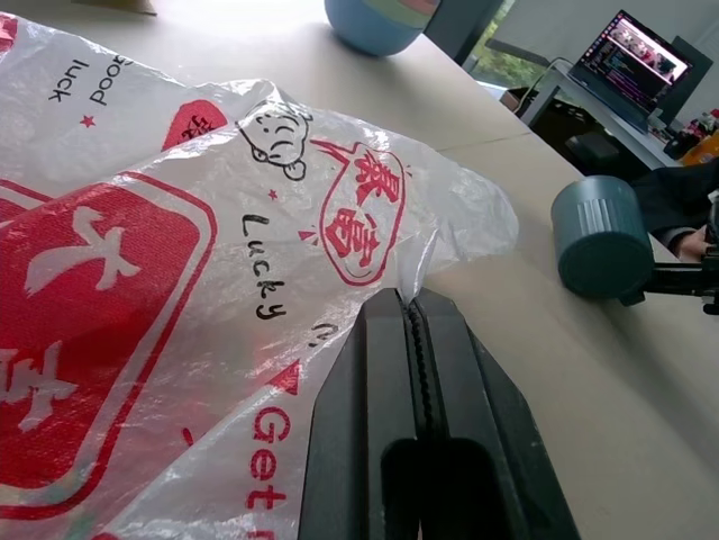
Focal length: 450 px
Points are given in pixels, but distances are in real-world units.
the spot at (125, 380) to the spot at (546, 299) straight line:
31.2 centimeters.
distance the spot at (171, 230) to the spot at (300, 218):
4.1 centimeters.
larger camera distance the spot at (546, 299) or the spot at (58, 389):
The spot at (546, 299).
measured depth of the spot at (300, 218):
14.8 centimeters.
